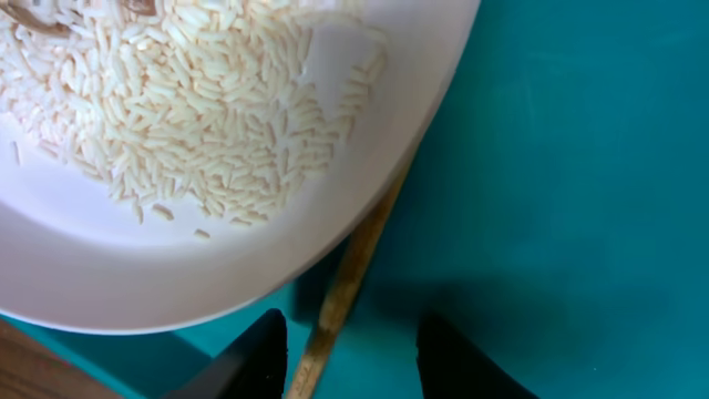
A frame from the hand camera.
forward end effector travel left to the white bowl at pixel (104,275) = 0.008 m
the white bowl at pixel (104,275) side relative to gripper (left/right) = Left
